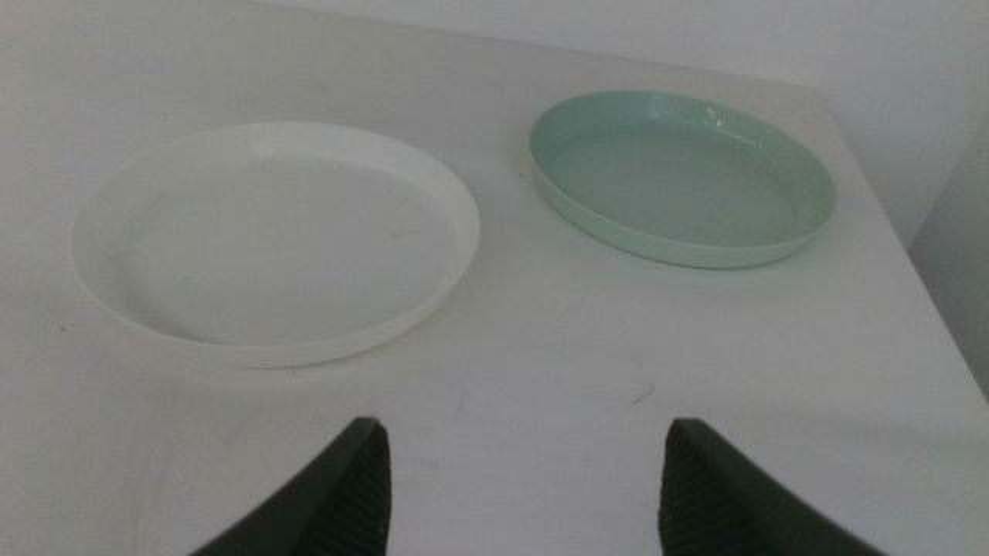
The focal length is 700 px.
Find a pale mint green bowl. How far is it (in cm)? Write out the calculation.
Location: (674, 176)
Edge pixels: (531, 143), (829, 217)
Size in the image = √((829 − 531)² + (217 − 143)²) = 307 px
Physical size ≈ 18.0 cm
Depth = focal length × physical size / size in the image = 700 × 18.0 / 307 = 41.0 cm
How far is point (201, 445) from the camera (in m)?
0.258
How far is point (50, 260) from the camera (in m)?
0.324
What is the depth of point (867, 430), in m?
0.295
